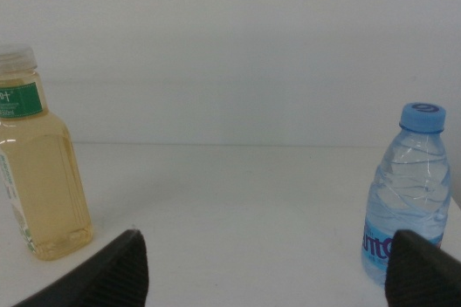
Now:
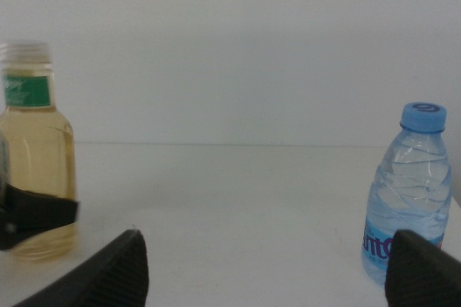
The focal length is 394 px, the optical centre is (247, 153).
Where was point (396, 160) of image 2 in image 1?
[396, 160]
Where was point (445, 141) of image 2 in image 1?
[445, 141]
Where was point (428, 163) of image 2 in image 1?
[427, 163]
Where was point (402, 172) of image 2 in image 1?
[401, 172]
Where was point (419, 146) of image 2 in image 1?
[418, 146]
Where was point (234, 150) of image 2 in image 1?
[234, 150]
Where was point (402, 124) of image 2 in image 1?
[401, 124]
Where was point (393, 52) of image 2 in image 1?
[392, 53]
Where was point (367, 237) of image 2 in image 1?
[366, 237]
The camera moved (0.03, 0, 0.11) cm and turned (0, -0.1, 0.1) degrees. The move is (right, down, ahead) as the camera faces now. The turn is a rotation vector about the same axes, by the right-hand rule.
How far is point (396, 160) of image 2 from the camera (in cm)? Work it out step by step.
Match in image 1: (396, 160)
Lens distortion: small
With the camera's turn undone = (396, 160) rotated by (0, 0.1, -0.1) degrees = (397, 160)
Shift in x = 397 - 396 = 1 px, too small to triangulate
Estimated depth: about 31.1 cm
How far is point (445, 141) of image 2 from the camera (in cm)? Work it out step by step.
Match in image 1: (445, 141)
Lens distortion: small
With the camera's turn undone = (445, 141) rotated by (0, 0.1, -0.1) degrees = (446, 141)
Shift in x = 446 - 445 = 1 px, too small to triangulate
Estimated depth: about 62.5 cm
